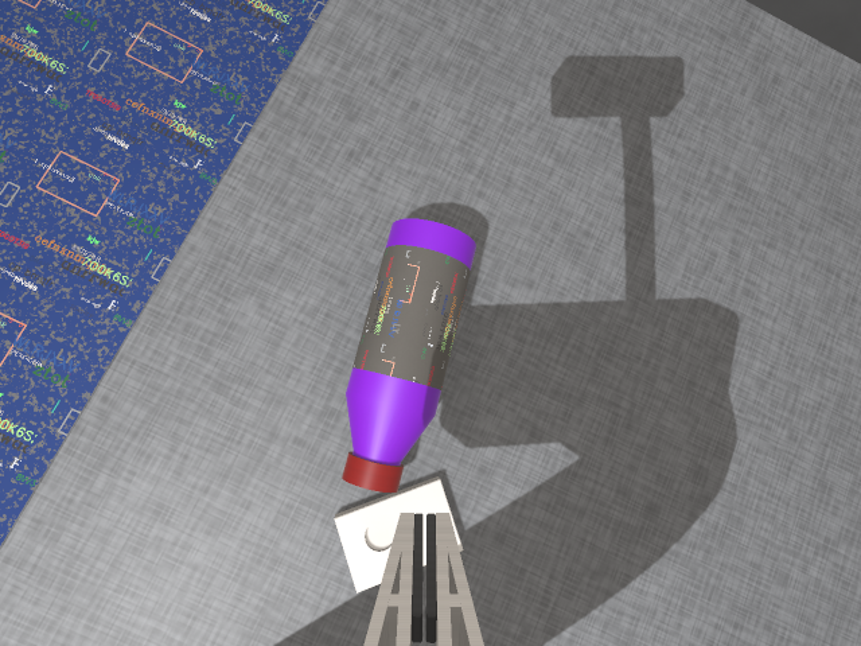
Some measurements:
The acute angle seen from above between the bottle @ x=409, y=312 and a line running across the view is 76 deg.
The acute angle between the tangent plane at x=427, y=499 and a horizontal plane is 0 deg.
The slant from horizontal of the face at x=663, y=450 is 0 deg.
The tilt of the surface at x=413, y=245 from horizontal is 25 deg.
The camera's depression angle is 80 deg.
